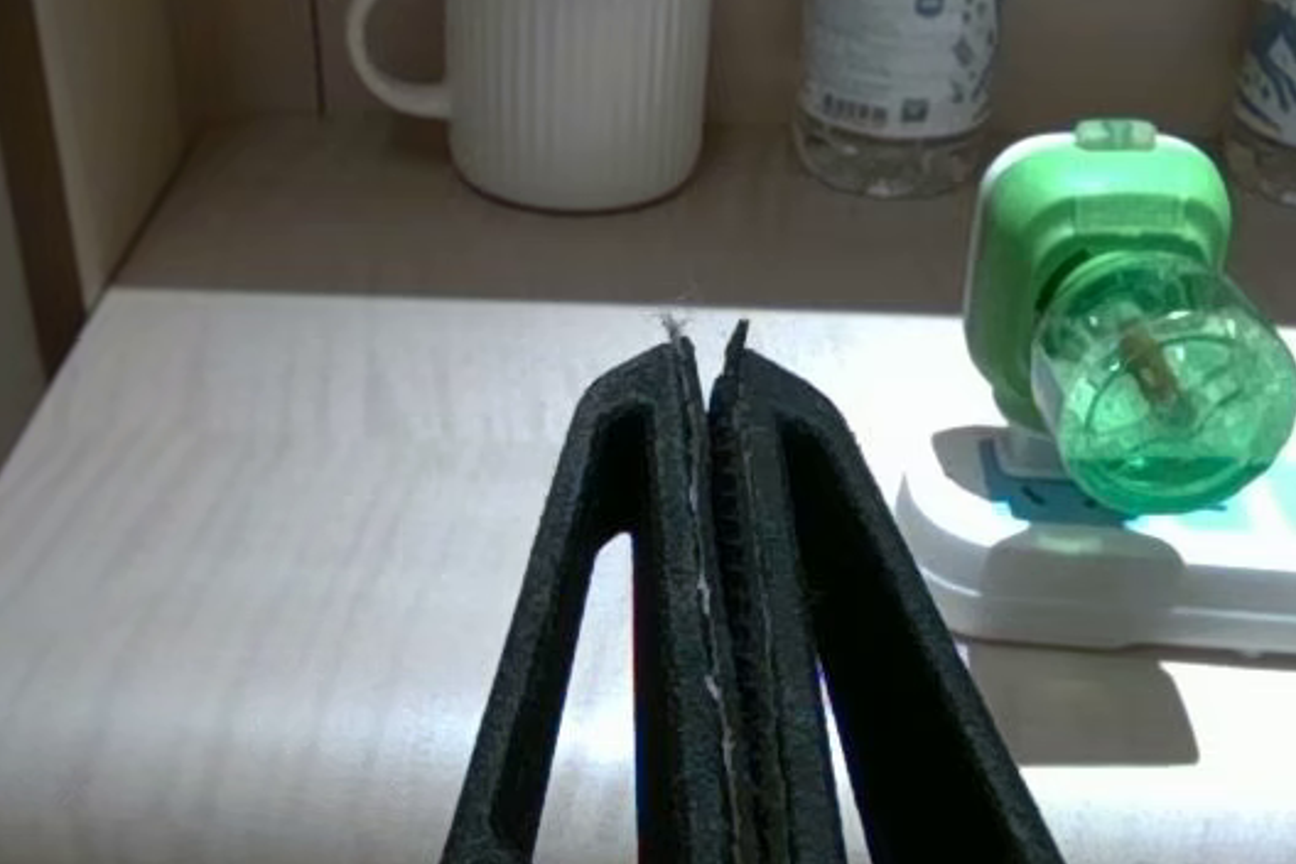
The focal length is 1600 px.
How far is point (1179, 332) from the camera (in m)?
0.294
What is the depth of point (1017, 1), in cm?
58.0
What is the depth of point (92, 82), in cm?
48.2
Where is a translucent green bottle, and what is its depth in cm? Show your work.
Location: (1120, 342)
Opposite edges: (984, 375), (1228, 278)
Span in the image = √((1228 - 984)² + (375 - 278)²) = 263 px
Actual span ≈ 5.3 cm
Depth = focal length · actual span / span in the image = 1600 · 5.3 / 263 = 32.2 cm
